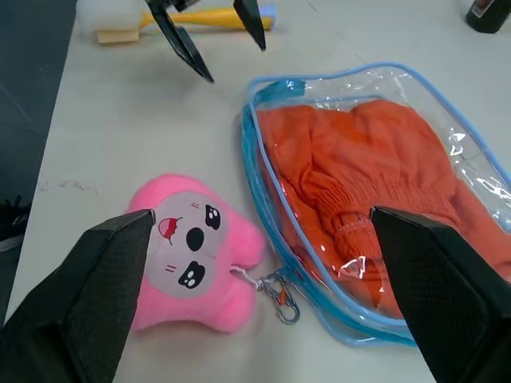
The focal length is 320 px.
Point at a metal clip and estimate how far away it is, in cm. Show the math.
Pixel: (283, 298)
Endpoints: (266, 277), (296, 320)
Span in the image = sqrt((296 - 266)**2 + (320 - 277)**2) = 52 px
Real span ~ 3.5 cm
Depth = focal length * real span / span in the image = 320 * 3.5 / 52 = 21.5 cm
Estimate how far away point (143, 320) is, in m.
0.170
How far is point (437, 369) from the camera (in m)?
0.070
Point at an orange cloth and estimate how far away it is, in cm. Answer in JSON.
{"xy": [341, 163], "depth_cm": 26.5}
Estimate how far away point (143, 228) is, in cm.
9.3
